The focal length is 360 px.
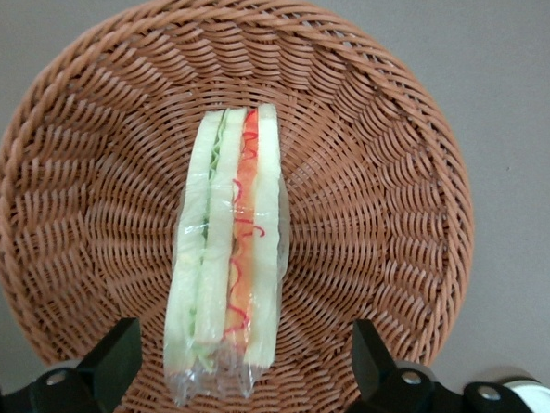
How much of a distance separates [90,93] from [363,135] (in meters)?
0.172

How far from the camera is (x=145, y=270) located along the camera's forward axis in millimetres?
266

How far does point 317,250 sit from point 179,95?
14.4 cm

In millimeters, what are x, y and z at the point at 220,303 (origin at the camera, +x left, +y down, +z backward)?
(23, 41, -153)

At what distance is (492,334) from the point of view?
0.938 feet

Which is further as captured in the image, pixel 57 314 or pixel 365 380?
pixel 57 314

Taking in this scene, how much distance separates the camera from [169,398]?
0.857 feet

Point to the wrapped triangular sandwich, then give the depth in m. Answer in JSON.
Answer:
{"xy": [227, 260], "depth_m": 0.162}

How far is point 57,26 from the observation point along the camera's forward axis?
0.809ft

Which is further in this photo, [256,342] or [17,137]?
[17,137]

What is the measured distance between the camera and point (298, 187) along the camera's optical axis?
9.95 inches

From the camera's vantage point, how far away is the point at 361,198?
251mm

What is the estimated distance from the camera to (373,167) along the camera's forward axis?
24.8cm

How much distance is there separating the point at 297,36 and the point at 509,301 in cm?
25.5

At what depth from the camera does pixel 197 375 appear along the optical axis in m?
0.148

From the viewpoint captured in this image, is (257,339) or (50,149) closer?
(257,339)

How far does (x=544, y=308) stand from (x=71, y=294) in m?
0.358

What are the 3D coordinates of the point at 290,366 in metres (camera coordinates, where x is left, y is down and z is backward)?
(-0.012, 0.123, -0.276)
